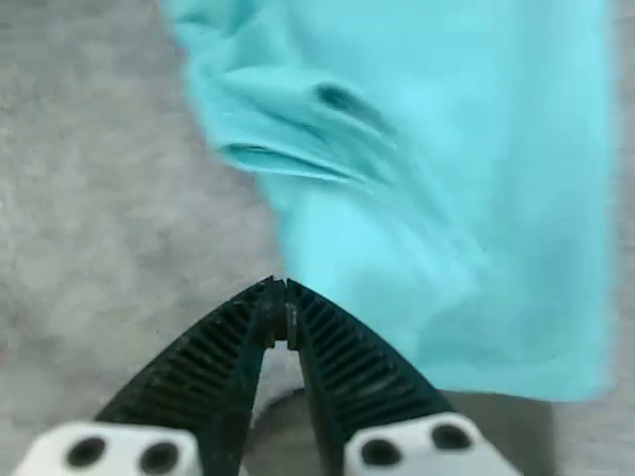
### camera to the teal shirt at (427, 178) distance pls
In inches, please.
6.7 inches.

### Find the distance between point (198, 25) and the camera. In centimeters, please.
15.7 centimeters.

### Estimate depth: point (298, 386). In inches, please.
9.3 inches.

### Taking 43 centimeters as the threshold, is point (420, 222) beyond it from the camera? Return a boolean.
False

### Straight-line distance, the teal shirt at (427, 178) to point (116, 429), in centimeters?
13.2 centimeters.

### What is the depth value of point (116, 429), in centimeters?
7.7 centimeters.

